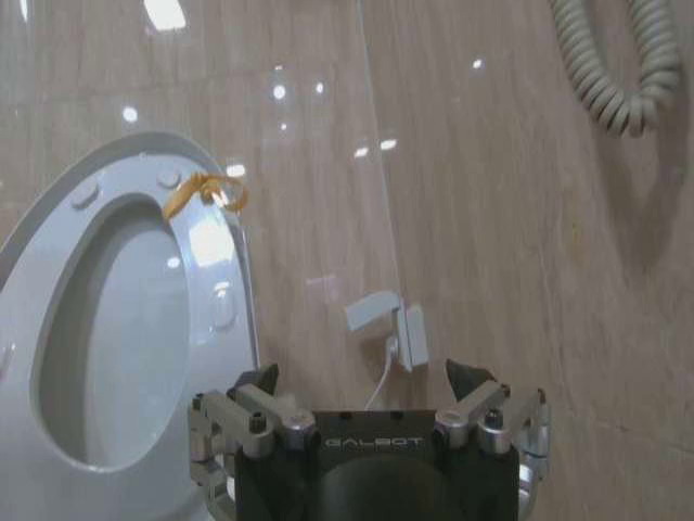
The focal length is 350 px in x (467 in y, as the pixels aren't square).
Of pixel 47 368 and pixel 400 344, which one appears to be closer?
pixel 47 368

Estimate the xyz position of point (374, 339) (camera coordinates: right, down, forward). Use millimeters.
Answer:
(63, 128, 827)

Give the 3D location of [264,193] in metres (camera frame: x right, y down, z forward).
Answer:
(-0.201, -0.131, 0.848)

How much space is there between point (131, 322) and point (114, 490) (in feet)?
0.627

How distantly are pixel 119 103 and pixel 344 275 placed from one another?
2.027ft

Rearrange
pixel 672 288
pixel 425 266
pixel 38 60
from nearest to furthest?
pixel 672 288 → pixel 425 266 → pixel 38 60

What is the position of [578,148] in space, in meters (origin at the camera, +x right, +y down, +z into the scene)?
(0.162, -0.062, 0.243)

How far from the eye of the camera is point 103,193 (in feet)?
1.806

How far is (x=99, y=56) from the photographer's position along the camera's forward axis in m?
0.844

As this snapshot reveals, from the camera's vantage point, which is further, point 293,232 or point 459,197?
point 293,232

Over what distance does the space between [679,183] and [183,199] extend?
0.552 meters

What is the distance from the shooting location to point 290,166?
0.859m

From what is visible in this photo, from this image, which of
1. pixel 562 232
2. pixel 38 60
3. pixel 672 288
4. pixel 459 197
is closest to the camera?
pixel 672 288

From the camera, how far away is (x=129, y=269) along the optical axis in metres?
0.555

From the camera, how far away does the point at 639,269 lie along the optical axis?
20.6cm

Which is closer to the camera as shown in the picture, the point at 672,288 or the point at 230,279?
the point at 672,288

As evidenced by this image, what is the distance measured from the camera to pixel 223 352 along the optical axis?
0.442 metres

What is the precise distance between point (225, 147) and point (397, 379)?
0.577 m

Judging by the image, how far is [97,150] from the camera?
593 mm

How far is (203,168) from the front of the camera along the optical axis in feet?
1.890

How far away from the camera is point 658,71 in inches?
7.14

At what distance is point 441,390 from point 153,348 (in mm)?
472

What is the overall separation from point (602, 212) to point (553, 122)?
67 millimetres
